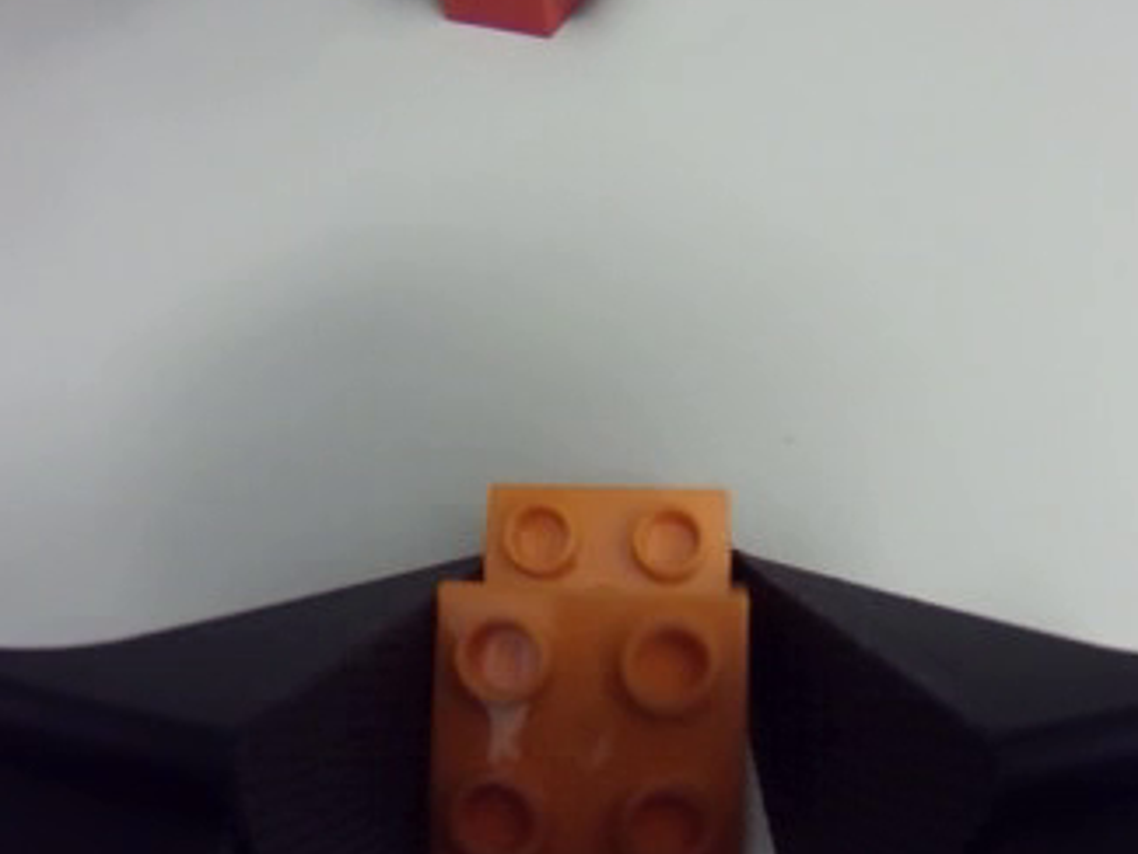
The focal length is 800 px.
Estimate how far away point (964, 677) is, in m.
0.048
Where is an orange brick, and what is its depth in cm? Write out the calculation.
Pixel: (572, 533)
Edge pixels: (489, 533), (727, 542)
Size in pixels = √((727 − 489)² + (542 − 533)²) = 238 px
Physical size ≈ 2.7 cm
Depth = focal length × physical size ÷ size in pixels = 800 × 2.7 ÷ 238 = 9.1 cm
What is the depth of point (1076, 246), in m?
0.149
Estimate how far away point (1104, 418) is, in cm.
12.9
